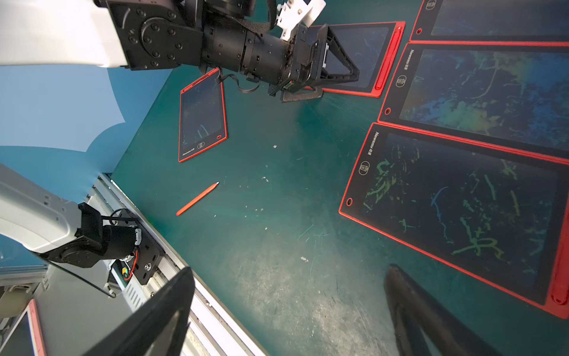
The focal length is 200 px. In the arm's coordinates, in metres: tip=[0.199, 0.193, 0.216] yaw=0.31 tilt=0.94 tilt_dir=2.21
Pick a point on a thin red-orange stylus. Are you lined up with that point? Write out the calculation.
Thin red-orange stylus: pixel (206, 192)
Where the gripper would land if it went straight down: (351, 269)
Gap right in the image ~ -0.277 m
Gap up in the image ~ 0.132 m
Image right, in the arm's axes = (cos(yaw), sin(yaw)) = (cos(0.31), sin(0.31)) = (0.952, 0.305)
Image up, in the arm's axes = (-sin(yaw), cos(yaw)) = (-0.305, 0.952)
Move = gap right * image right + gap up * image up = -0.277 * (0.952, 0.305) + 0.132 * (-0.305, 0.952) = (-0.304, 0.041) m
Goal = tip + move = (0.199, 0.193) + (-0.304, 0.041) = (-0.105, 0.234) m
Distance to move = sqrt((-0.304)**2 + 0.041**2) = 0.307 m
Lined up (within 0.02 m)? 0.307 >= 0.02, so no
